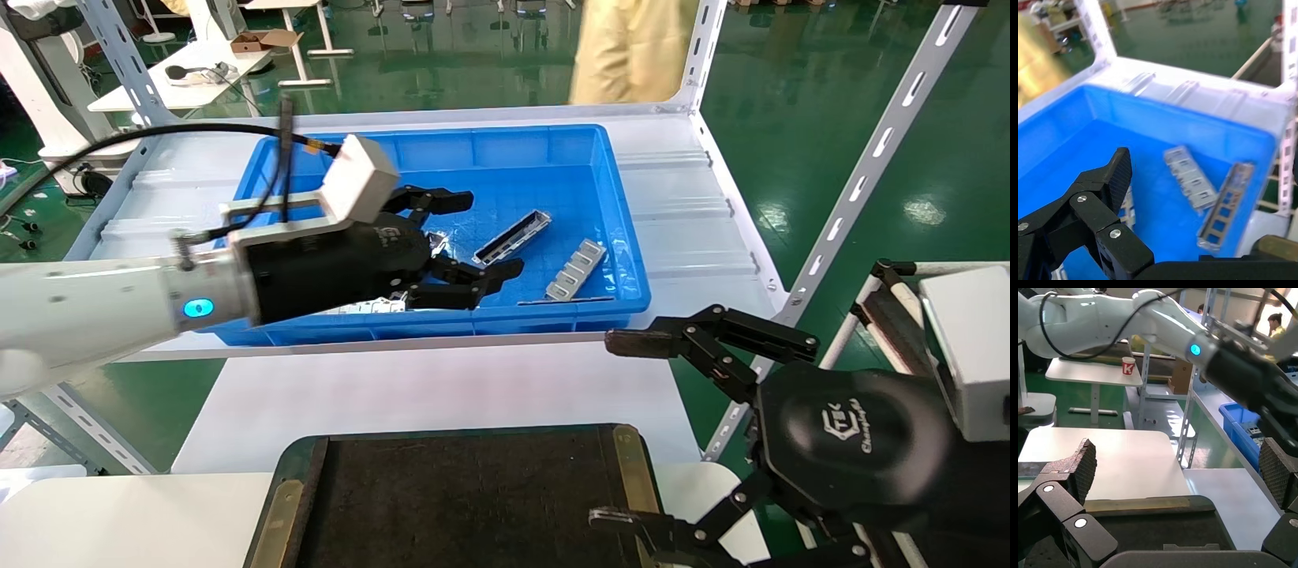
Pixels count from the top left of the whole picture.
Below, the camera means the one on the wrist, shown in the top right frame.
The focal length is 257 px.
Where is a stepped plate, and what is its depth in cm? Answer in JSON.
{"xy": [1189, 176], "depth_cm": 36.3}
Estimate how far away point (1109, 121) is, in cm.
48.7
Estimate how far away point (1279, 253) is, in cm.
53.4
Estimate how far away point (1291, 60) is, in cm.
46.5
